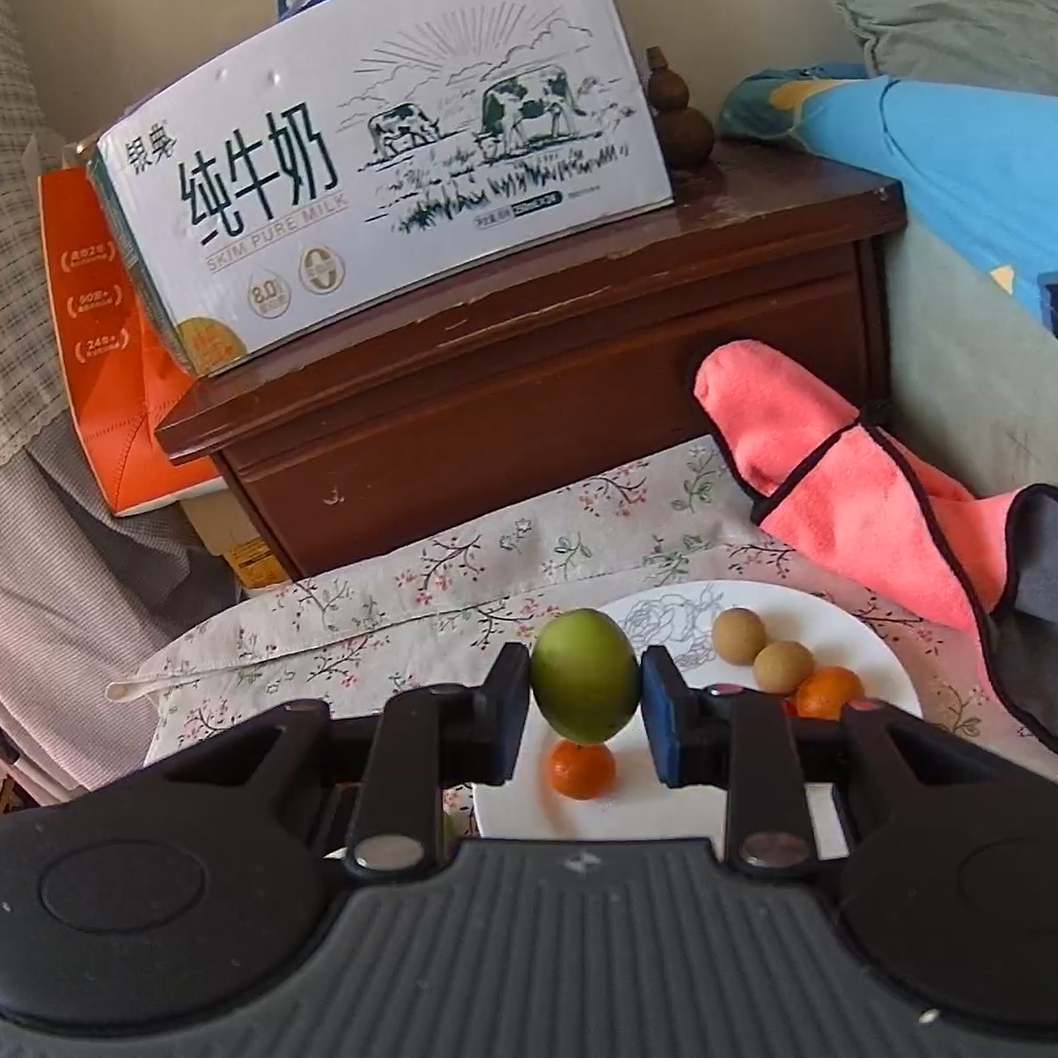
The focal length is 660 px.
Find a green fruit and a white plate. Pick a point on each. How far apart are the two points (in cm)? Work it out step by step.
Green fruit: at (582, 658), depth ≈ 13.1 cm
White plate: at (675, 614), depth ≈ 34.5 cm
Offset in the image plane ≈ 5.6 cm
Depth offset = 34.5 - 13.1 = 21.4 cm
Distance = √(offset in the image plane² + depth offset²) = √(5.6² + 21.4²) = 22.1 cm
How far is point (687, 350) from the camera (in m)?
0.39
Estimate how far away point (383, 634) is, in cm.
41.4
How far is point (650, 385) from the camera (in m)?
0.40
